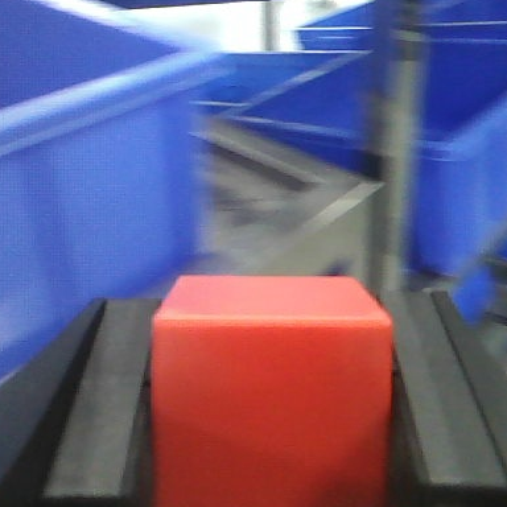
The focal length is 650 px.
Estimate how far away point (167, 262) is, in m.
0.448
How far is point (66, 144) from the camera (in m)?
0.350
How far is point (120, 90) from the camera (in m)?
0.355
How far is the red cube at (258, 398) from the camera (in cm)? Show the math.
True span ≈ 3.5 cm
Edge pixels: (151, 398), (391, 398)
Span in the image = 391 − 151 = 240 px
Depth = focal length × true span / span in the image = 650 × 3.5 / 240 = 9.5 cm
